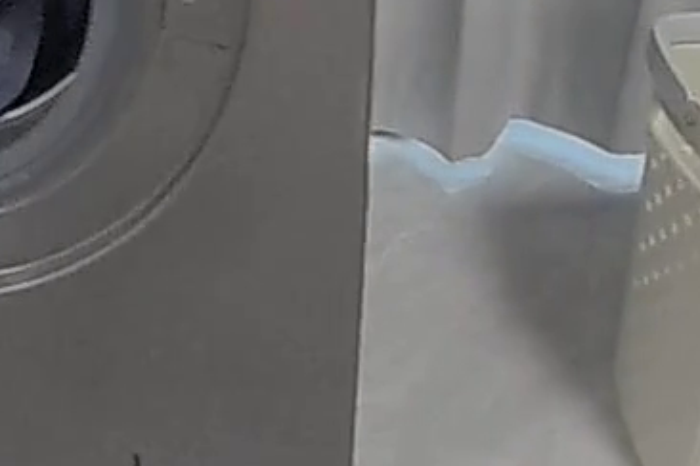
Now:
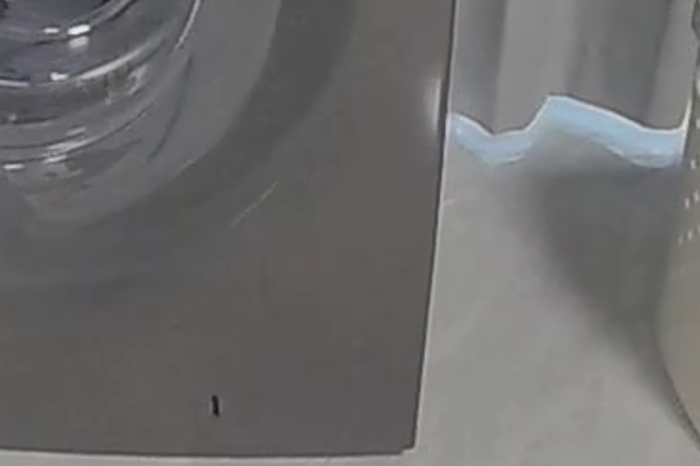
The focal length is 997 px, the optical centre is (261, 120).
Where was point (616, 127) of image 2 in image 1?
[581, 151]
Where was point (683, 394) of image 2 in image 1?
[639, 446]
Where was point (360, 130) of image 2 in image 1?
[274, 180]
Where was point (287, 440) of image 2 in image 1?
out of view
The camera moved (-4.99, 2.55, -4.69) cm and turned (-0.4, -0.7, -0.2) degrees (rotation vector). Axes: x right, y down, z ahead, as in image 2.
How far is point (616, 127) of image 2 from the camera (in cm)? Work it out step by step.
Same point in image 1: (581, 151)
Lens distortion: too large to triangulate
Depth ≈ 130.8 cm
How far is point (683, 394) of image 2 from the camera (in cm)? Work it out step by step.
Same point in image 1: (639, 446)
Lens distortion: too large to triangulate
Depth ≈ 84.6 cm
